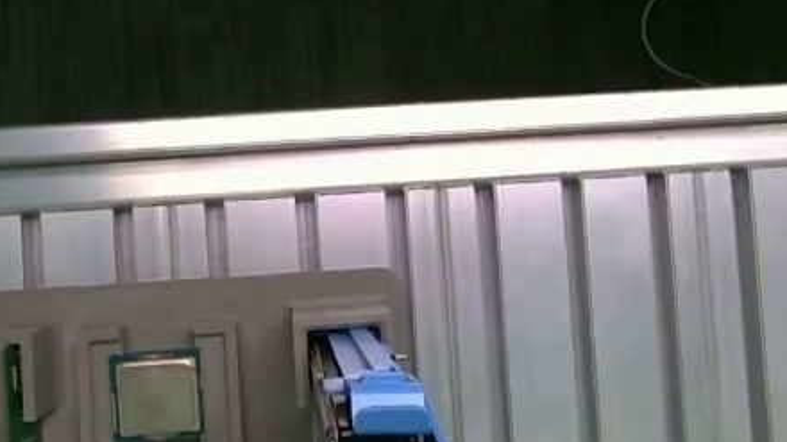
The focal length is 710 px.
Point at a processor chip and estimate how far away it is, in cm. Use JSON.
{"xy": [156, 399], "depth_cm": 28.4}
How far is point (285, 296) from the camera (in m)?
0.301
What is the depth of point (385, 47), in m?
1.120
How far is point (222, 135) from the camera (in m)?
0.308
